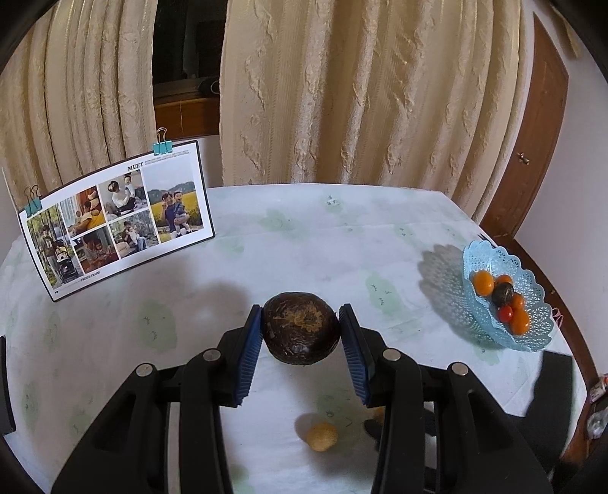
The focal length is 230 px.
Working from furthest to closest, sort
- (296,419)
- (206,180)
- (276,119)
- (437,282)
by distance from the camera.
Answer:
(206,180) > (276,119) > (437,282) > (296,419)

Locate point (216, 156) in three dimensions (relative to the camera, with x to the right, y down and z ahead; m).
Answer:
(-0.254, -0.281, 0.624)

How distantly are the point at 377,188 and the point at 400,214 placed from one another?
0.077 m

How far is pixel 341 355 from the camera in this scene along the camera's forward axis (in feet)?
0.720

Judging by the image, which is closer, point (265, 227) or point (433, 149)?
point (265, 227)

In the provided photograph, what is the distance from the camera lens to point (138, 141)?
41.4 centimetres

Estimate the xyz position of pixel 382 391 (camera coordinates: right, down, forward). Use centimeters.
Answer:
(2.6, 4.4, 6.1)

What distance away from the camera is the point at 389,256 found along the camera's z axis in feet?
1.118

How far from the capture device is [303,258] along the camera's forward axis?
0.318 m

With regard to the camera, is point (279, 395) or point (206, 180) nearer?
point (279, 395)

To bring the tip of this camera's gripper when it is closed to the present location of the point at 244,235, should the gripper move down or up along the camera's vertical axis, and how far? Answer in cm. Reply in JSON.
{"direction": "up", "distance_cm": 5.7}

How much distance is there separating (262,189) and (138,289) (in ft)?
0.869

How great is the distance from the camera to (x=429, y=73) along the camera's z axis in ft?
1.731

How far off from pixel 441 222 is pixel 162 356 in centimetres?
54.4

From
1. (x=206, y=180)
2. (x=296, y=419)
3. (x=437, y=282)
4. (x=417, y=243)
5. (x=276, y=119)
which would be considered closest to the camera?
(x=296, y=419)

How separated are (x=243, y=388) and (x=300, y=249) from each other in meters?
0.268

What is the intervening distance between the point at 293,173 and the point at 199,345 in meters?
0.488

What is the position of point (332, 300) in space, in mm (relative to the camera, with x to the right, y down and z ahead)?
(36, 58, 272)

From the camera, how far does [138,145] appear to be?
1.373 ft

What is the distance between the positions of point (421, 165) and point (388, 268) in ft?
2.104

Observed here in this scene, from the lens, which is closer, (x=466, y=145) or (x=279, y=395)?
(x=279, y=395)

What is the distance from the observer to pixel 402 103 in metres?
0.518

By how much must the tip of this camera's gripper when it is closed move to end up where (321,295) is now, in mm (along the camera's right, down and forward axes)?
(24, 18, 145)

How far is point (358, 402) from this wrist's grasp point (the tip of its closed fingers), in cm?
13.1

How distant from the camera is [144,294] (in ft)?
0.787

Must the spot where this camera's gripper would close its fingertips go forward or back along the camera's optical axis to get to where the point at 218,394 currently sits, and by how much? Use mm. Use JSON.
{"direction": "back", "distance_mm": 70}

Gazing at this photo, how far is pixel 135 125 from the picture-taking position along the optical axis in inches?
15.06
